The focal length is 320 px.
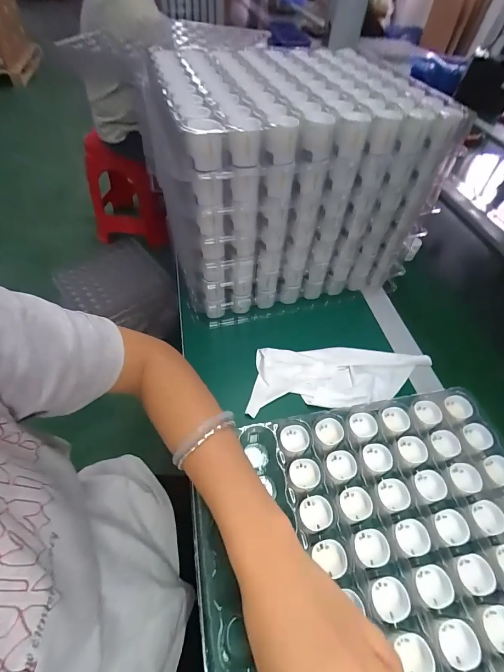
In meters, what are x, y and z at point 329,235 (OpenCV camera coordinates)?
(0.103, -0.134, 0.433)

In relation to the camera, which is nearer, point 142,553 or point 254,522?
point 254,522

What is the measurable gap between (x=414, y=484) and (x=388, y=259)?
0.328 meters

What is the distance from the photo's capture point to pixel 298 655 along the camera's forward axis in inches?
7.93

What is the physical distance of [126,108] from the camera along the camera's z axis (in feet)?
3.598

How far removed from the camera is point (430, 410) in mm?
384

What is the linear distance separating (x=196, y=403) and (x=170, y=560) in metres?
0.243

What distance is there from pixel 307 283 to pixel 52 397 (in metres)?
0.366

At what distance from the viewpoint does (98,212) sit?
1.601m

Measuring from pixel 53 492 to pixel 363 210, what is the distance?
444mm

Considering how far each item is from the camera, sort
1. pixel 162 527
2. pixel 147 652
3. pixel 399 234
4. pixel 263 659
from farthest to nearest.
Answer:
1. pixel 399 234
2. pixel 162 527
3. pixel 147 652
4. pixel 263 659

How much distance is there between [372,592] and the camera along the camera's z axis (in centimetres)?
27.6

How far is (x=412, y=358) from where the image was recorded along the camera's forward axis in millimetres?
450

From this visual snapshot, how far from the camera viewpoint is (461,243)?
1.338 meters

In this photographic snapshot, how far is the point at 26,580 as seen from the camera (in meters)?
0.222

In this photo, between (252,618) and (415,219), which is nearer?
(252,618)

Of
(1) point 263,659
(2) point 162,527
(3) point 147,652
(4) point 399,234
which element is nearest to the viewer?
(1) point 263,659

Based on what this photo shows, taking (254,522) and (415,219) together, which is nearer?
(254,522)

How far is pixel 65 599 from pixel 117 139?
1.445 m

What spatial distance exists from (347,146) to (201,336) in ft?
1.104

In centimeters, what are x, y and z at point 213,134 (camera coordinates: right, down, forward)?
(-3.4, -18.0, 28.9)

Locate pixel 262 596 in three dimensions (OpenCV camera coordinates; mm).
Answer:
(7, 176, 220)

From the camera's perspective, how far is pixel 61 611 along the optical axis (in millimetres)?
240
